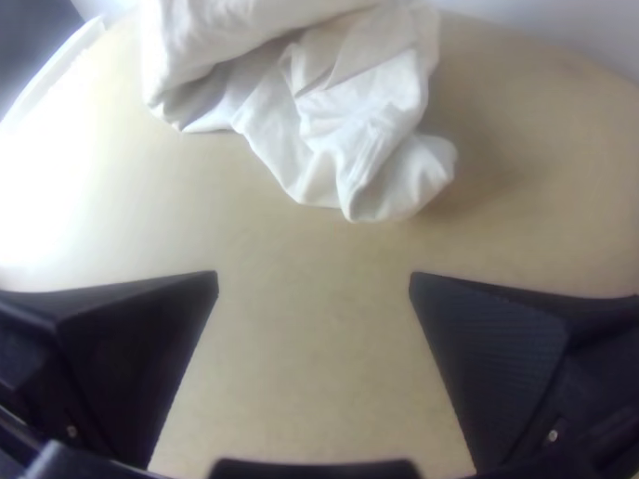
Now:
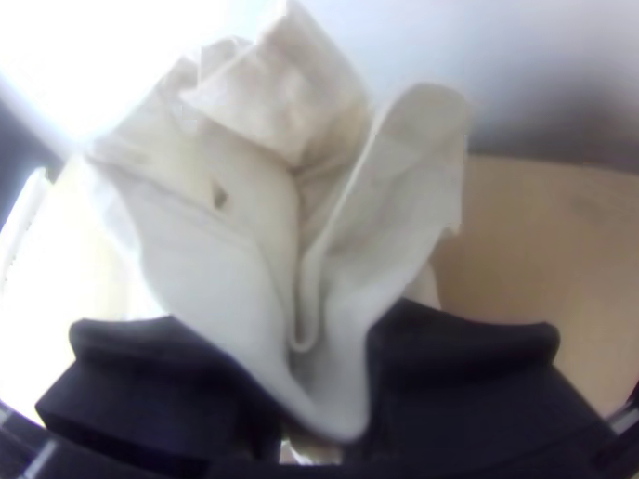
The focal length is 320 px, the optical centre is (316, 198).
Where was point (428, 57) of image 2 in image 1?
out of view
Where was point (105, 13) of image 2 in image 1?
out of view
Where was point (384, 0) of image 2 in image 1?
out of view
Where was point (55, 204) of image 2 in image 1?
[114, 37]
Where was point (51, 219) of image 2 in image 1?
[108, 46]
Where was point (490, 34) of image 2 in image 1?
out of view
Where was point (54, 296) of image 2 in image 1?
[104, 91]
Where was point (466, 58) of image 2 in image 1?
out of view
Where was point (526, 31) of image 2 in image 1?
out of view
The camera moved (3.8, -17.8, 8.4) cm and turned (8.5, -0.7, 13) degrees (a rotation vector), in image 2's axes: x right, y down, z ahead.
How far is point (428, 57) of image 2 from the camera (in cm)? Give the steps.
In image 1: out of view, so can't triangulate
Depth by eye ≈ 30.9 cm
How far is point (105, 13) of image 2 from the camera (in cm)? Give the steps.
In image 1: out of view, so can't triangulate
Depth by eye ≈ 36.2 cm
